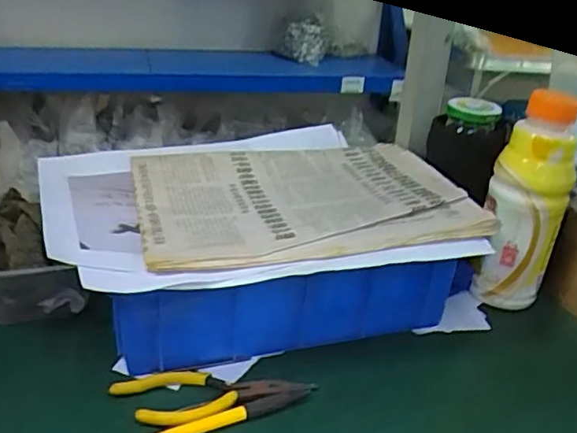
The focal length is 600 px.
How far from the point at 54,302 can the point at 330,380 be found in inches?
9.24

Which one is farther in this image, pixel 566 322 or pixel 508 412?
pixel 566 322

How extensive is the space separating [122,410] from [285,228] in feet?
0.58

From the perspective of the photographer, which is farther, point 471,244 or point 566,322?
point 566,322

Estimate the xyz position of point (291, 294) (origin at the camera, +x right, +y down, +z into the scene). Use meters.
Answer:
(0.002, 0.057, 0.439)

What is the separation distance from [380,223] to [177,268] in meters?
0.17

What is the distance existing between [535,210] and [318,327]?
0.689 ft

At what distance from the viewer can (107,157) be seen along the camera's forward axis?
585mm

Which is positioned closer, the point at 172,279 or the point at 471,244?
the point at 172,279

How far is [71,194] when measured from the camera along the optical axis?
52.2cm

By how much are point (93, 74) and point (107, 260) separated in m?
2.58

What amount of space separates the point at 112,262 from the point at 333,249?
0.16 meters

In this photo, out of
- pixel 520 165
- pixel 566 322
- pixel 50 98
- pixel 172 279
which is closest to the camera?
pixel 172 279

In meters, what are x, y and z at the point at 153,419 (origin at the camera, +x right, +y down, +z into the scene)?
(-0.091, 0.136, 0.403)

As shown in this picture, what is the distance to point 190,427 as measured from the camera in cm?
40.2

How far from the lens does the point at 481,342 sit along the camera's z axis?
0.52 metres

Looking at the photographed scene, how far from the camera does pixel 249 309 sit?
0.45m

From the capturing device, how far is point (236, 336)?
1.538 ft

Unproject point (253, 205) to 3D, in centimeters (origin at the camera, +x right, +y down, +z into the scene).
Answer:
(-3.0, -1.0, 51.9)

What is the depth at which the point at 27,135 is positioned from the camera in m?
2.59

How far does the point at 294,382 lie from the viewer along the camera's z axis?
0.45m

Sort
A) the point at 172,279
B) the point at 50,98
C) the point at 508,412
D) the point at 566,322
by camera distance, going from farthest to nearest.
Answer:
1. the point at 50,98
2. the point at 566,322
3. the point at 508,412
4. the point at 172,279

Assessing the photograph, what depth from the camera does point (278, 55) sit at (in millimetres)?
2679
